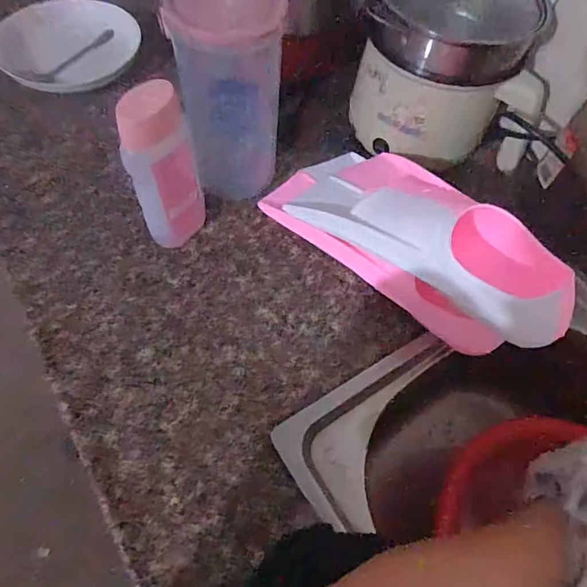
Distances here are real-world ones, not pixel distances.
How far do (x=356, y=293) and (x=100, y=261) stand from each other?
26.6 centimetres

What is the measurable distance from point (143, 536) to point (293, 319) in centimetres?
21.7

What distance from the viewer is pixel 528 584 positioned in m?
0.318

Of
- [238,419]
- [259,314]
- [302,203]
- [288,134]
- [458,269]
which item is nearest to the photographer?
[458,269]

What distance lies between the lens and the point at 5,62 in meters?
0.526

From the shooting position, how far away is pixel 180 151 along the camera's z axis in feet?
1.225

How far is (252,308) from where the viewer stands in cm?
42.6

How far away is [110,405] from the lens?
1.202ft

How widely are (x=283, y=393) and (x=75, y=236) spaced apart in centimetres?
27.5

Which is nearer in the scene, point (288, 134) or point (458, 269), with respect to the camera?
point (458, 269)

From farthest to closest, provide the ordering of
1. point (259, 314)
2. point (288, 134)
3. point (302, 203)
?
point (288, 134) > point (302, 203) > point (259, 314)

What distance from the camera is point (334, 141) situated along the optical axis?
1.782 feet

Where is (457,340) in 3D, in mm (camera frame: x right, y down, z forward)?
(158, 45, 417)

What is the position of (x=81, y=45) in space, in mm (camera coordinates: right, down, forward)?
(-285, -333, 581)

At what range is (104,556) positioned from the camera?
30.5 centimetres

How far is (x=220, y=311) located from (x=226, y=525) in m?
0.185

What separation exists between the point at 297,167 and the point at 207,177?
0.124 m

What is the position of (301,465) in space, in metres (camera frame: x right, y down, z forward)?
(0.007, 0.142, 0.357)

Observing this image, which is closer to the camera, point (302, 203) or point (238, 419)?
point (238, 419)

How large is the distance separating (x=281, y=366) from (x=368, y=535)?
0.503ft

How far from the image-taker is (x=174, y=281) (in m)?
0.439

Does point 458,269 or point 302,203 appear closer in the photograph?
point 458,269

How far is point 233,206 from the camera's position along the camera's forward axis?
0.487m
